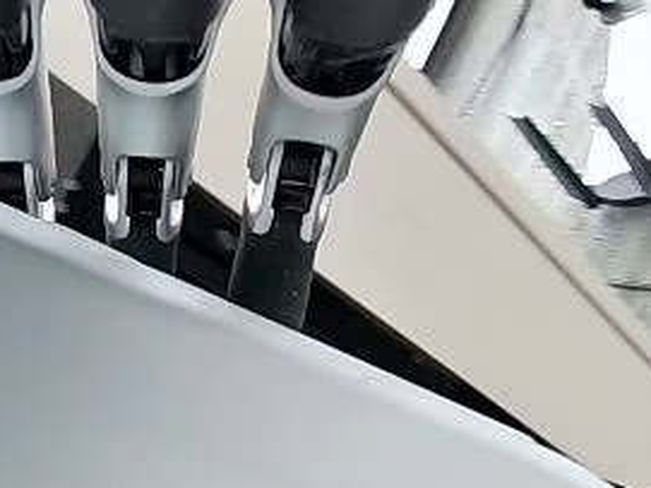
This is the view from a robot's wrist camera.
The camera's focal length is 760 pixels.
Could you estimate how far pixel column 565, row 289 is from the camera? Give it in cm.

63.8 centimeters, roughly.

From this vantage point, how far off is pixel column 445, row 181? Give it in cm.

Roughly 52.8 centimeters from the viewpoint.

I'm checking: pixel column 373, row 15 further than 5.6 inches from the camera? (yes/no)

no

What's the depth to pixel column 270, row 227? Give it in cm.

13.2 centimeters, roughly.

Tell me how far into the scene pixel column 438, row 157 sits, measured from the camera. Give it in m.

0.522 meters or so.

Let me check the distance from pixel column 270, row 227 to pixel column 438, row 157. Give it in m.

About 0.401 meters apart.

